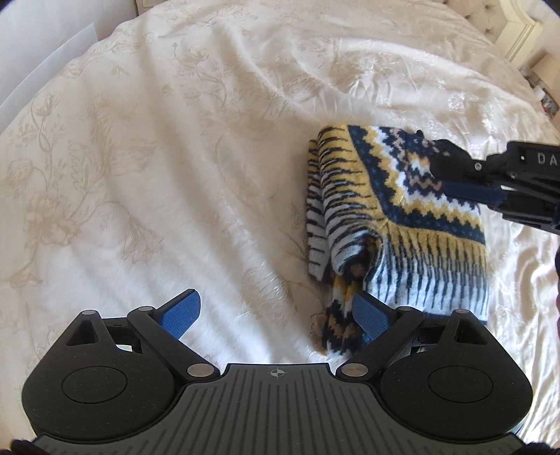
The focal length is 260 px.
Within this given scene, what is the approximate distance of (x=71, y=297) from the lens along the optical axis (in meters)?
0.18

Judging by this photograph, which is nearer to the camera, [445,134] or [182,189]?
[182,189]

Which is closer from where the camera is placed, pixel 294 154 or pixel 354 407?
pixel 354 407

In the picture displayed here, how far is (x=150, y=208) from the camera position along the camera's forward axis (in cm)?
21.9

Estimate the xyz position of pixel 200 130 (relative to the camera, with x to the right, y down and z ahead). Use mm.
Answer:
(-86, -115, 266)

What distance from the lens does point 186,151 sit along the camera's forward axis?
248 mm

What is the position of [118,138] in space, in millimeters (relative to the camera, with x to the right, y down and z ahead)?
(-174, -105, 233)

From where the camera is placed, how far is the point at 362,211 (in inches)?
8.68

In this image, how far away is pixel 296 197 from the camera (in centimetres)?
25.5

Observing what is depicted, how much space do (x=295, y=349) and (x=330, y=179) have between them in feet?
0.52

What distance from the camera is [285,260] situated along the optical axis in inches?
9.17

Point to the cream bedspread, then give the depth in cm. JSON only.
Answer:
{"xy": [174, 157], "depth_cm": 24.2}

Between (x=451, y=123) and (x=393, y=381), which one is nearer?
(x=393, y=381)

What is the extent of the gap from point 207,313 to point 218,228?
0.246ft

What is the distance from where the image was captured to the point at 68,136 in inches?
8.54

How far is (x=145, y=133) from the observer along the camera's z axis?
0.24 m

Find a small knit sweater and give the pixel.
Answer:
[395,217]

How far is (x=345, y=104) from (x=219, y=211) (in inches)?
8.91

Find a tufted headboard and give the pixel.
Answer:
(490, 21)

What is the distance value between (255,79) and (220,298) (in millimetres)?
282
